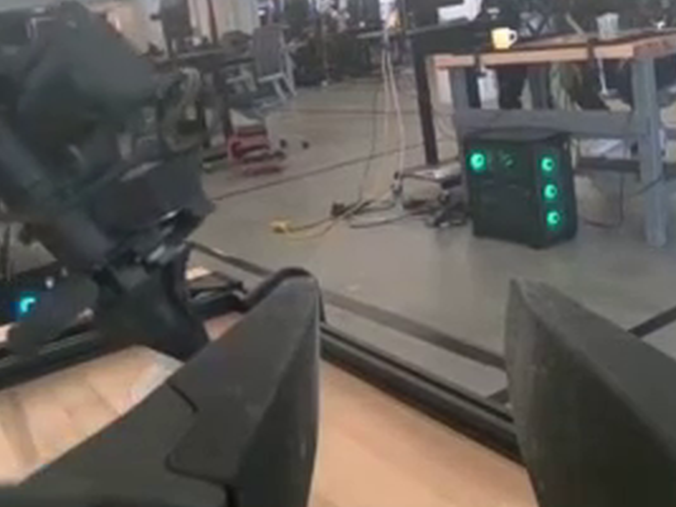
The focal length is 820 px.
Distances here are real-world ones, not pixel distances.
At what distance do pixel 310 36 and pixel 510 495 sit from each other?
15.137ft

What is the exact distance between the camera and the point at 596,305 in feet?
9.154

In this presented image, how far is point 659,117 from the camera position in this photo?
124.95 inches

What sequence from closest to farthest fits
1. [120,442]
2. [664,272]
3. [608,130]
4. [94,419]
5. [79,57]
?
[120,442], [79,57], [94,419], [664,272], [608,130]

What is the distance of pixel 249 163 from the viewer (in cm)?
505.5

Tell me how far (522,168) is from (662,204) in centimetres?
56.4

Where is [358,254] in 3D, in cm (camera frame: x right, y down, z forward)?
(9.2, -0.2, 370.0)

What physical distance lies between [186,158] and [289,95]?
451.5cm

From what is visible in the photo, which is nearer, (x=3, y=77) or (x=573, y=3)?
(x=3, y=77)

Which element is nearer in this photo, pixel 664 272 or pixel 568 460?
pixel 568 460

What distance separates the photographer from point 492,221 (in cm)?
359.1

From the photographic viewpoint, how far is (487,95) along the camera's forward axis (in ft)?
11.963

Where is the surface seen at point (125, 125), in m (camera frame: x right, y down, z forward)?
(-0.126, -0.077, 0.487)

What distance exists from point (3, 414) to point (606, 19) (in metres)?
3.249

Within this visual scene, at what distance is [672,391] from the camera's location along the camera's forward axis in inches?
2.95

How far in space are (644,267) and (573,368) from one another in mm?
3167

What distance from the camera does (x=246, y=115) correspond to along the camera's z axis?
4957 mm

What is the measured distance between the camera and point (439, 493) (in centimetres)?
48.0

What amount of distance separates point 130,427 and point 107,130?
0.445m

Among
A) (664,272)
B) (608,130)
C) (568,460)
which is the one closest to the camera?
(568,460)

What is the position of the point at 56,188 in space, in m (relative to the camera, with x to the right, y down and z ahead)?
(-0.170, -0.040, 0.498)

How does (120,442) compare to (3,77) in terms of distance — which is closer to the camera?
(120,442)

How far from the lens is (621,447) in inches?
3.06
